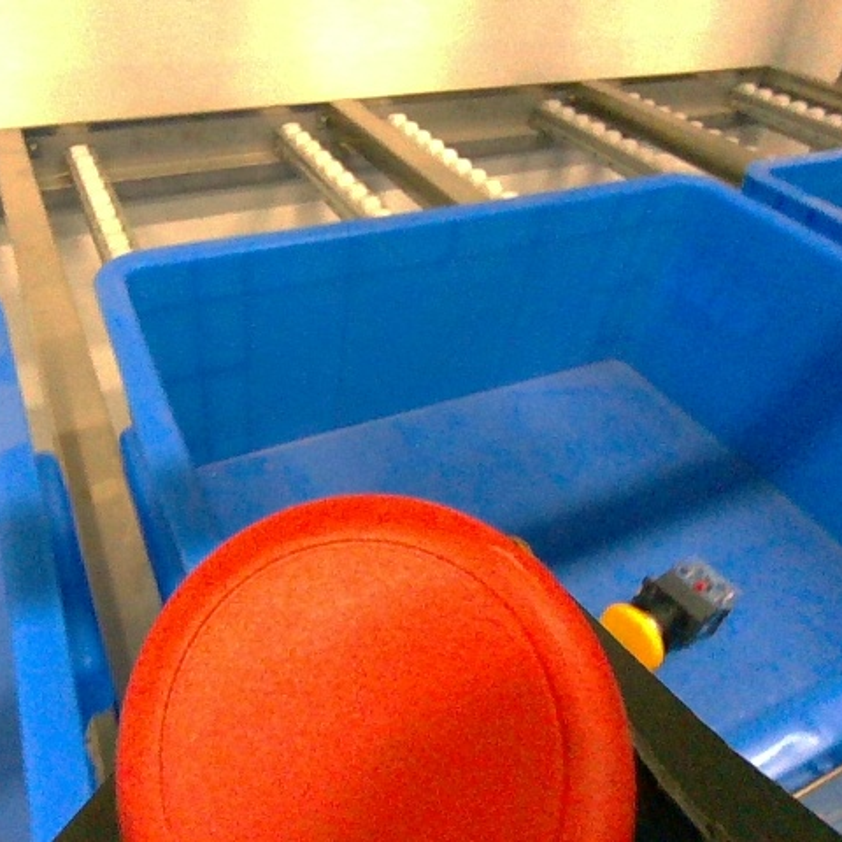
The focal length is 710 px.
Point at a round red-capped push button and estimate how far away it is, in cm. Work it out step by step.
Location: (374, 670)
Edge pixels: (135, 669), (609, 669)
Apparent size = 609 - 135 = 474 px
Actual size ≈ 4.3 cm
Distance from the camera = focal length × actual size / apparent size = 710 × 4.3 / 474 = 6.4 cm
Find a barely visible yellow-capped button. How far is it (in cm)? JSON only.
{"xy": [635, 630], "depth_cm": 37.7}
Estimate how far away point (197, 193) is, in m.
0.967
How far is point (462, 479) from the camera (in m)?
0.490
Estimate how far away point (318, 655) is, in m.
0.062
